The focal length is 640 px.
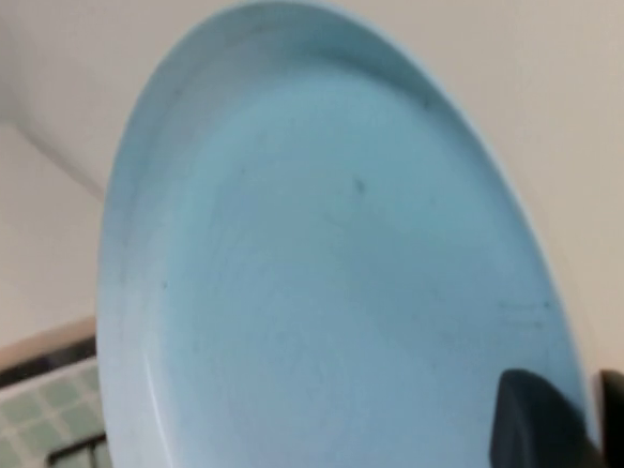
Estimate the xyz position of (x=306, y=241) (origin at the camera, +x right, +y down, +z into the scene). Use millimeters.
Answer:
(-2, 2, 188)

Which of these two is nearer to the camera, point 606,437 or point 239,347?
point 606,437

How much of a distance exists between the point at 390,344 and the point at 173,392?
3.85 inches

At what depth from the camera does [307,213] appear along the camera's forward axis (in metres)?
0.186

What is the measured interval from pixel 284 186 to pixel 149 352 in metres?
0.092

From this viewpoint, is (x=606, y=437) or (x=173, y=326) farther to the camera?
(x=173, y=326)

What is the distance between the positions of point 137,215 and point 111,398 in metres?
0.067

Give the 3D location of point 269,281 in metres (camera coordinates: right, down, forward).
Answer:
(-0.013, 0.015, 0.201)

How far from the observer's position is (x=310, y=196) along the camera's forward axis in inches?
7.24

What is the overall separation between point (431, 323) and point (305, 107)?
0.221ft

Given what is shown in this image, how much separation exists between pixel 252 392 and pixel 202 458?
0.118ft

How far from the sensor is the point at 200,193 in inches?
8.48

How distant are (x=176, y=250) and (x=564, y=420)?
160 mm

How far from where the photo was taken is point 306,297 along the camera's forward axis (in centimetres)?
19.2

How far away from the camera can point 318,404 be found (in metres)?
0.194

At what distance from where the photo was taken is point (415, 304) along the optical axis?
167mm

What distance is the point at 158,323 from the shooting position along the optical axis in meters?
0.237

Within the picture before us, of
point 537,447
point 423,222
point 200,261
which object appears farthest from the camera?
point 200,261

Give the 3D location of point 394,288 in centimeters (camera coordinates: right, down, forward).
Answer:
(2.2, 1.4, 17.1)

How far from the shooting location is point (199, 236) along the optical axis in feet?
0.721

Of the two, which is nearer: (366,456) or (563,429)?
(563,429)

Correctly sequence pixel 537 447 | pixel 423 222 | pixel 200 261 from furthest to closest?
pixel 200 261
pixel 423 222
pixel 537 447

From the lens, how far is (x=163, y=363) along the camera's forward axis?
23.7 cm
